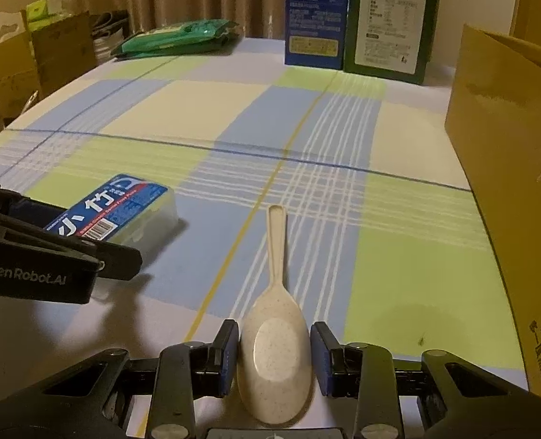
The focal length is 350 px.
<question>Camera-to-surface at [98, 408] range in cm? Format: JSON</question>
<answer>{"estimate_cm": 5.8}</answer>
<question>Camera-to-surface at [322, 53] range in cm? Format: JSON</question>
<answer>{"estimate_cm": 50.8}</answer>
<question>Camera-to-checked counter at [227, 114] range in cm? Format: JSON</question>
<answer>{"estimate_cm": 38.4}</answer>
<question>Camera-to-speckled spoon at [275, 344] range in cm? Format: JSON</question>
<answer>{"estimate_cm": 12.9}</answer>
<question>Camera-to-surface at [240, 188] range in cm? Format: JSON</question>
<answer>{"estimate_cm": 27.7}</answer>
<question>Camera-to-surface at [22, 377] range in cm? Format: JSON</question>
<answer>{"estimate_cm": 14.5}</answer>
